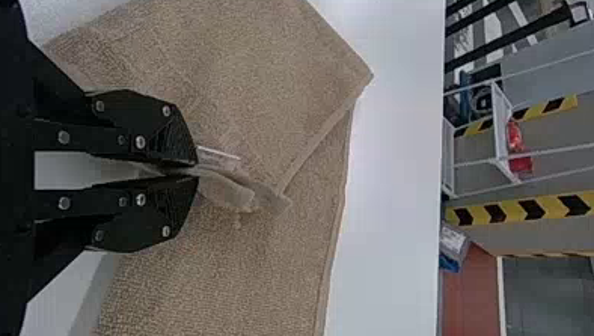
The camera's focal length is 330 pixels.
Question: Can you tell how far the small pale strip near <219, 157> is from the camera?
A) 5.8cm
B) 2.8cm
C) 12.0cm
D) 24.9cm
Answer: D

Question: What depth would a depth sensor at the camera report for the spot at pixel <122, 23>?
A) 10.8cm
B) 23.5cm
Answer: B

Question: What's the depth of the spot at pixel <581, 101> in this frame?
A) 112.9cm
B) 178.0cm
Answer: B

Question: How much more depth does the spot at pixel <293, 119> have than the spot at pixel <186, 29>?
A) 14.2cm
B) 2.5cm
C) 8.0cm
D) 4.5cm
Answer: D

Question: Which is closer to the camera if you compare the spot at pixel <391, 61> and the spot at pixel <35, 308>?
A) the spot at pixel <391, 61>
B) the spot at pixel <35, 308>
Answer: B

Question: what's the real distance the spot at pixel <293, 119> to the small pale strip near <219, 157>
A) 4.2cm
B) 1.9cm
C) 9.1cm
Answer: C

